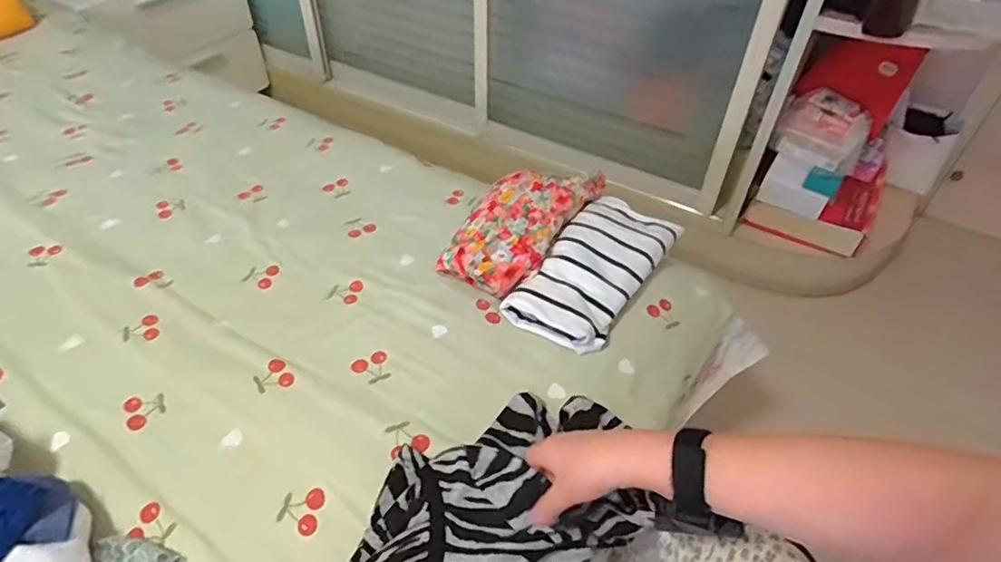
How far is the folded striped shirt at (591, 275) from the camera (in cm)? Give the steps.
Edges: (628, 204), (538, 335)
True size ≈ 22.7 cm
Apparent size = √((628 − 538)² + (335 − 204)²) = 159 px
Focal length ≈ 560 px
Distance from the camera = focal length × true size / apparent size = 560 × 22.7 / 159 = 79.9 cm
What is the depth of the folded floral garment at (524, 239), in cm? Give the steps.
Edges: (600, 174), (494, 297)
True size ≈ 24.6 cm
Apparent size = √((600 − 494)² + (297 − 174)²) = 162 px
Distance from the camera = focal length × true size / apparent size = 560 × 24.6 / 162 = 85.0 cm
